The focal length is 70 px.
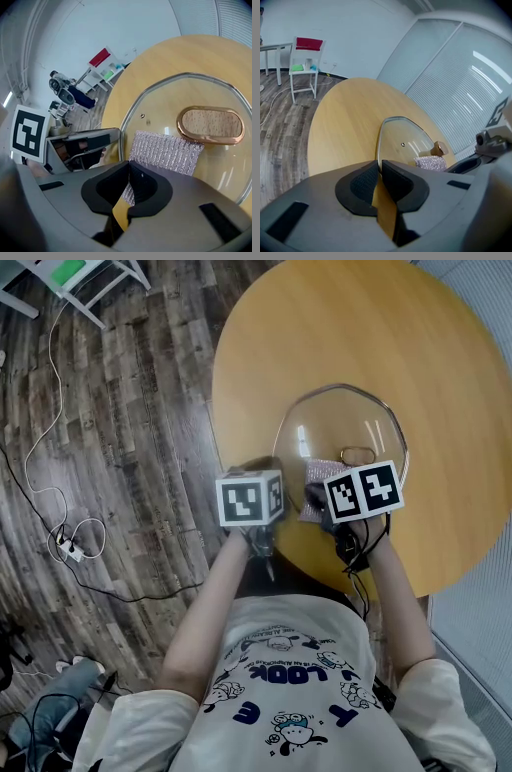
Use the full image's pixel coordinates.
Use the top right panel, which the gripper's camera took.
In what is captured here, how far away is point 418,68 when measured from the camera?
929 millimetres

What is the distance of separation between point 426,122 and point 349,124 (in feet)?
1.64

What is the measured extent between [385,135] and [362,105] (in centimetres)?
10.3

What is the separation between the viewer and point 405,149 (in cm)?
17.3

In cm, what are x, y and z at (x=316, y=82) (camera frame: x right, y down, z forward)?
(-96.9, -62.2, 68.8)

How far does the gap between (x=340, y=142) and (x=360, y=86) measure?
244 mm

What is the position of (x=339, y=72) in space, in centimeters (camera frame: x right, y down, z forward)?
(-113.0, -136.2, 139.7)

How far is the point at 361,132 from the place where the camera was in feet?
0.45

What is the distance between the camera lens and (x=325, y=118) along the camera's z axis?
10.7 centimetres

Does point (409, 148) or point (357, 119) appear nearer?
point (357, 119)

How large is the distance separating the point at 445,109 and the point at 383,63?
1765 mm

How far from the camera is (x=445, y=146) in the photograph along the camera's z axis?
0.16 m

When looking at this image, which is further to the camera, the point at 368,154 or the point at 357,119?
the point at 357,119

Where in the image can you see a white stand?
(305, 66)

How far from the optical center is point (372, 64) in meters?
1.50

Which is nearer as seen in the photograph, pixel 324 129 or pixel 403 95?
pixel 324 129

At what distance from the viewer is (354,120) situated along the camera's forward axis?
0.15 metres

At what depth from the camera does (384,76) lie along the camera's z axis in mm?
1533
